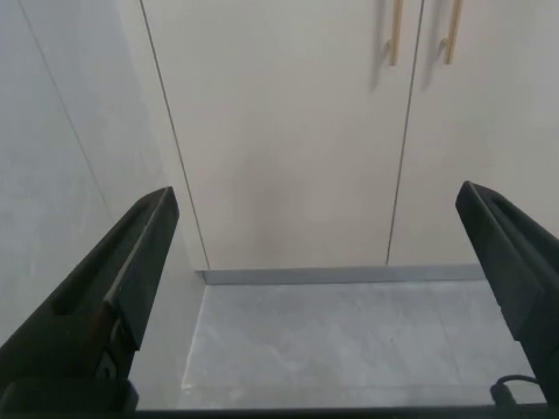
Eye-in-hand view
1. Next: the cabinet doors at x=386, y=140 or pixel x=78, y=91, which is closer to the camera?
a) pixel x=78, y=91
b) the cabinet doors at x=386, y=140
a)
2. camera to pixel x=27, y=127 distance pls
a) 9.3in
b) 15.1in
b)
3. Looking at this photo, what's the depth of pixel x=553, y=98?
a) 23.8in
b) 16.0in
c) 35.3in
a)
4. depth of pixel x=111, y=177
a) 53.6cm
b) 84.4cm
a)
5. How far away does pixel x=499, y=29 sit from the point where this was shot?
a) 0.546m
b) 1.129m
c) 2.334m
a)
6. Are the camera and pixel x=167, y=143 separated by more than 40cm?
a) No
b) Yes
b)
